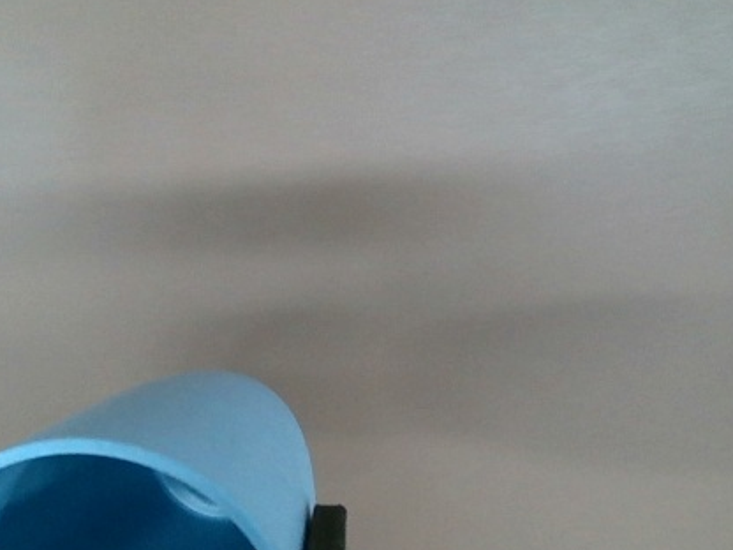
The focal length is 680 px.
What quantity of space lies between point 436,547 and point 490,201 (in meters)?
0.16

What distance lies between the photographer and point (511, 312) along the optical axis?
28.3 centimetres

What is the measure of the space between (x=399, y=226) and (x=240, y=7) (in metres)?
0.11

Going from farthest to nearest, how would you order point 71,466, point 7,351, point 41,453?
point 7,351
point 71,466
point 41,453

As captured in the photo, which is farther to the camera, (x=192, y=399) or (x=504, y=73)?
(x=504, y=73)

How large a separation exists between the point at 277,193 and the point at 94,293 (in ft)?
0.32

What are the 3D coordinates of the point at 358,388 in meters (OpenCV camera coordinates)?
(-0.004, 0.050, 0.298)

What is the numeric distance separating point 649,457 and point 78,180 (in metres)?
0.27

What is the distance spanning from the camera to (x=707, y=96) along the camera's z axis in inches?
10.11

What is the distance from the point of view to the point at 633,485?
29.1 centimetres

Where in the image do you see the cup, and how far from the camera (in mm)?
[108,522], 185 mm

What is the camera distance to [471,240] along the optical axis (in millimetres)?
279

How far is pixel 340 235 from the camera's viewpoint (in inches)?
11.24

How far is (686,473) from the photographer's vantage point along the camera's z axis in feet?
0.94

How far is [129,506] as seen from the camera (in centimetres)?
19.5

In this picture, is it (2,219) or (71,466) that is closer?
(71,466)

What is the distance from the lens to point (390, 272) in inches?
11.26

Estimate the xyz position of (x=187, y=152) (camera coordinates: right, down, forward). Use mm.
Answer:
(-75, -51, 286)
